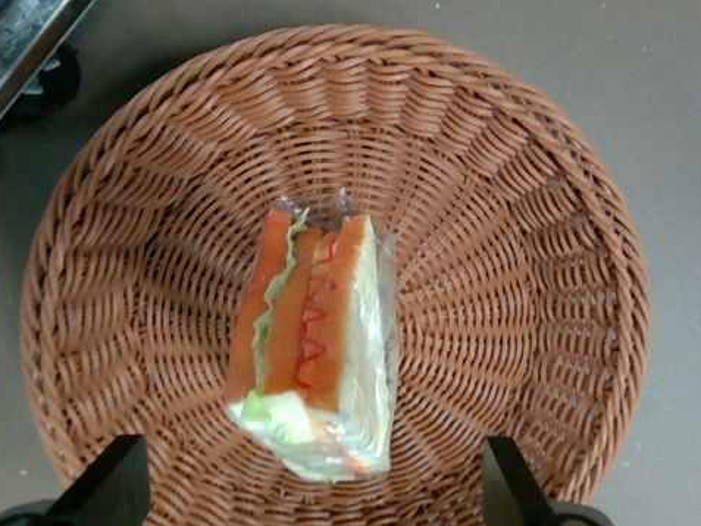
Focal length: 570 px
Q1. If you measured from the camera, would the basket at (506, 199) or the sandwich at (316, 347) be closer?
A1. the sandwich

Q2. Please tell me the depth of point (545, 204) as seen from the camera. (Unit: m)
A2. 0.280 metres

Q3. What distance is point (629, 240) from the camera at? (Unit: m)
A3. 0.261 metres

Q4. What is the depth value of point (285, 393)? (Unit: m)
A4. 0.185 metres

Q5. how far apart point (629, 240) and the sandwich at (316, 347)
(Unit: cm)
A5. 15.9 centimetres

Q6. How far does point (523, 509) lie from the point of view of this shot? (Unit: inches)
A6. 4.5 inches

